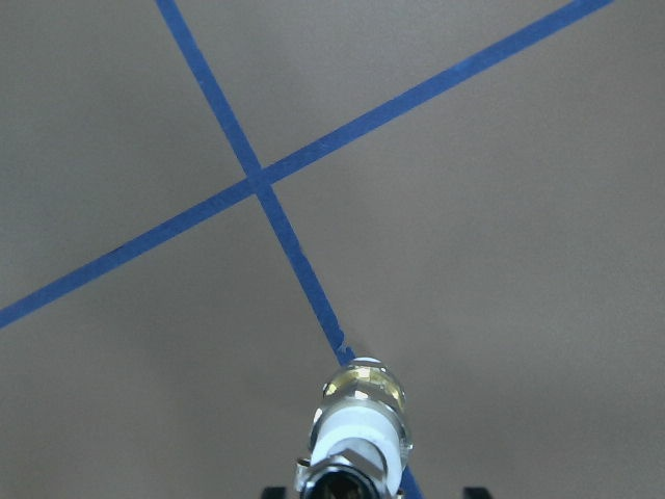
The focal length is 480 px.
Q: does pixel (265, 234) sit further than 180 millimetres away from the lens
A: Yes.
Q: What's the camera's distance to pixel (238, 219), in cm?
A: 28.0 centimetres.
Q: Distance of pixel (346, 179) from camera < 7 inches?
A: No.
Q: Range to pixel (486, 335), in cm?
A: 26.4 centimetres.
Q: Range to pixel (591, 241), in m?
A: 0.257 metres.
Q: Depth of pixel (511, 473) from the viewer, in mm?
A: 264 millimetres.
